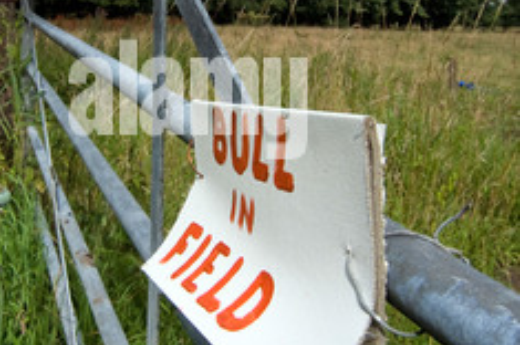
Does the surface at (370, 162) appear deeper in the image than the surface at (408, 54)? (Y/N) N
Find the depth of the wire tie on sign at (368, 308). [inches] The wire tie on sign at (368, 308) is at a depth of 23.5 inches.
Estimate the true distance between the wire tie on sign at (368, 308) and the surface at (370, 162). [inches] A string stretched from the wire tie on sign at (368, 308) to the surface at (370, 162) would measure 3.8 inches.
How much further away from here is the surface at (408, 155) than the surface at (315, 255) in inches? Seen from the camera, the surface at (408, 155) lies further off than the surface at (315, 255) by about 95.6 inches.
